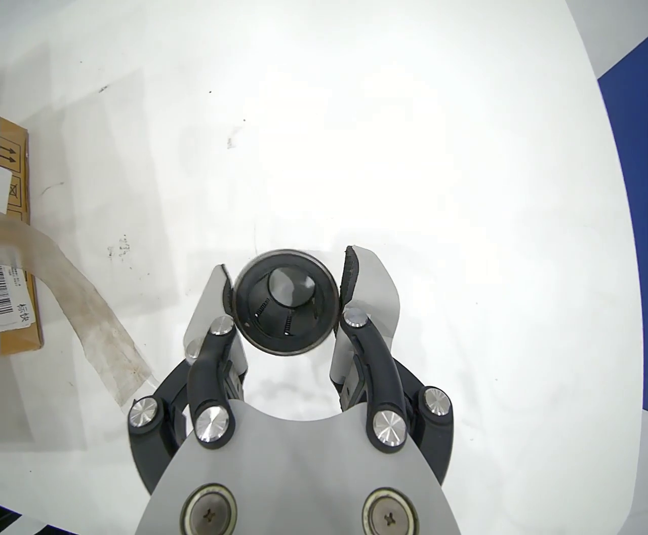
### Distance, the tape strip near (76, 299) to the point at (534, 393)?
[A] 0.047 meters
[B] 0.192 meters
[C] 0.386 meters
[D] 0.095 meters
C

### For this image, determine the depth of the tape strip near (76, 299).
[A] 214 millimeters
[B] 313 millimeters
A

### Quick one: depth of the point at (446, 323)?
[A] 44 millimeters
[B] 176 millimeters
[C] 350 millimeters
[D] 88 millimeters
B

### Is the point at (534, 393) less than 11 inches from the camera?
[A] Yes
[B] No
A

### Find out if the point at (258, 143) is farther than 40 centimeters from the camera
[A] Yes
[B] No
B

